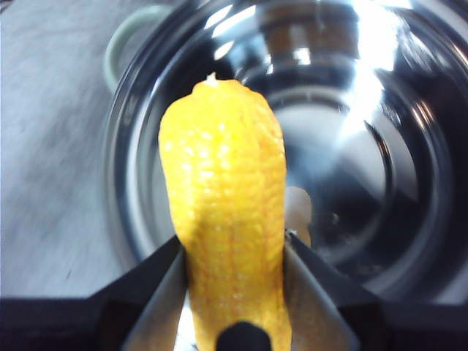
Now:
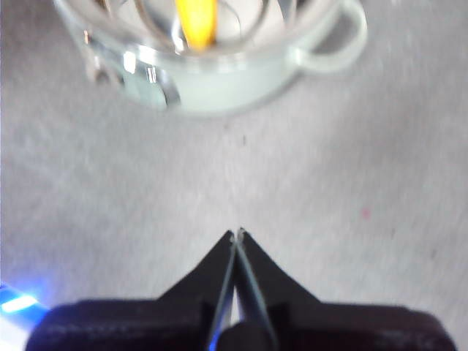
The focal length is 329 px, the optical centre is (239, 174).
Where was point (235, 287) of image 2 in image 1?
on the gripper
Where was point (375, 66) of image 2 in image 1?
out of view
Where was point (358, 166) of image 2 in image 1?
out of view
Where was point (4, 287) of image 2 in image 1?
out of view
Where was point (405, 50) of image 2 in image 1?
out of view
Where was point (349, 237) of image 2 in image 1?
out of view
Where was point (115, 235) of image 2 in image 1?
out of view
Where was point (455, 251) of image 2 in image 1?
out of view
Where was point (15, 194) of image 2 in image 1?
out of view
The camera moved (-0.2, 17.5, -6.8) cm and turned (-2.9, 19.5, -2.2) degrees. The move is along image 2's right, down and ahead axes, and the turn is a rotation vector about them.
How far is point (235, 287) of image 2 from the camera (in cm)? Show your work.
Match in image 1: it moves with the camera, so can't triangulate
Estimated depth ≈ 11.9 cm
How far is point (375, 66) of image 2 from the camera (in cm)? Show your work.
Match in image 1: out of view, so can't triangulate
Estimated depth ≈ 39.1 cm
